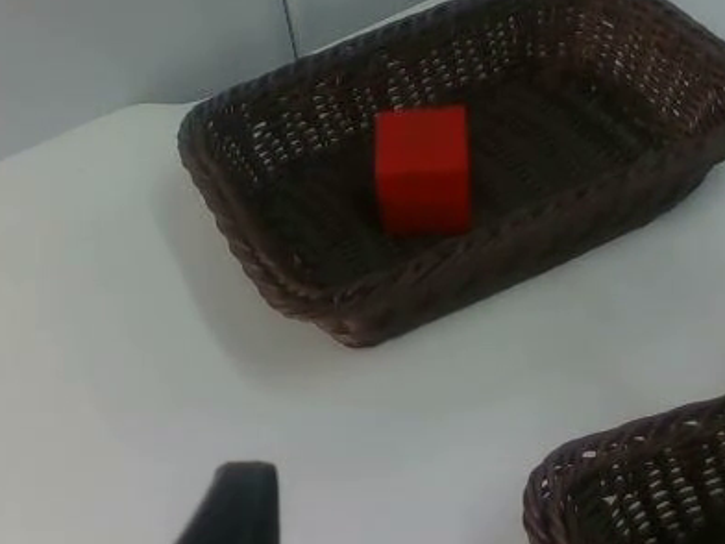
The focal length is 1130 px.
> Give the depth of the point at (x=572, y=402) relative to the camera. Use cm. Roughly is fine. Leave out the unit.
57
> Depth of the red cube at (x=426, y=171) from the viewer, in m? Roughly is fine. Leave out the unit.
0.60
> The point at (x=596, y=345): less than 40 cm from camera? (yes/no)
no
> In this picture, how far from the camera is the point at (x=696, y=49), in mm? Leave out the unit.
643
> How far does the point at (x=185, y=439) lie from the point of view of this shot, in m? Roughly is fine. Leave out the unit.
0.58
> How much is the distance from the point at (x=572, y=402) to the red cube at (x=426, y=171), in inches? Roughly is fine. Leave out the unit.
5
